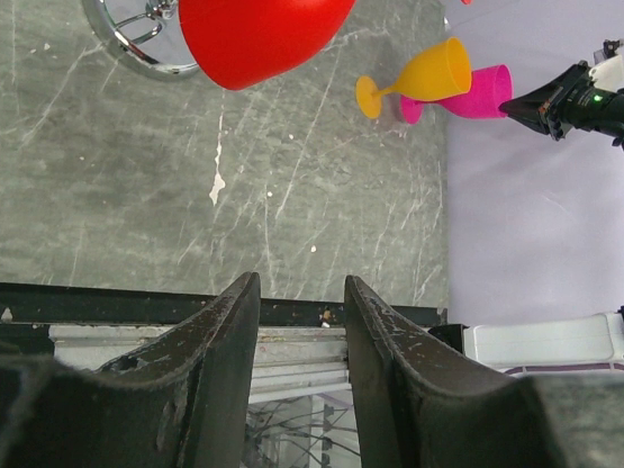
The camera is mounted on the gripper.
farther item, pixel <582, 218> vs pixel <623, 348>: pixel <582, 218>
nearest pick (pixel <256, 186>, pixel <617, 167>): pixel <256, 186>
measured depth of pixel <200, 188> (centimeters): 49
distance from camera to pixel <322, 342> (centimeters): 62
